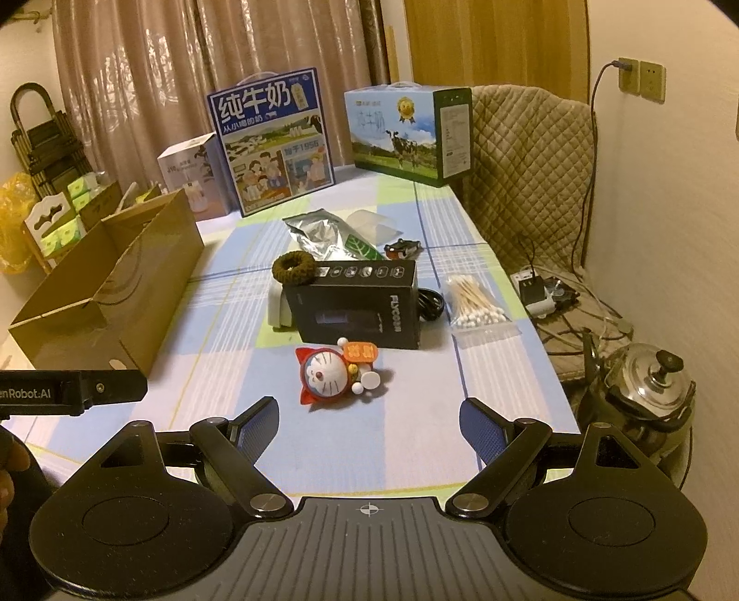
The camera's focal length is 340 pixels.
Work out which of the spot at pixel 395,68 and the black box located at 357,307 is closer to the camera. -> The black box located at 357,307.
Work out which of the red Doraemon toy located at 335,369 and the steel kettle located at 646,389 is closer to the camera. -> The red Doraemon toy.
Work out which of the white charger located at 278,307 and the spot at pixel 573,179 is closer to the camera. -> The white charger located at 278,307.
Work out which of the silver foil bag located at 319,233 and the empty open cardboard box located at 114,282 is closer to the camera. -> The empty open cardboard box.
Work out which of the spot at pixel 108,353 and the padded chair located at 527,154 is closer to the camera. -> The spot at pixel 108,353.
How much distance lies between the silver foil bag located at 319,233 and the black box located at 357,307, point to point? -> 21.5 centimeters.
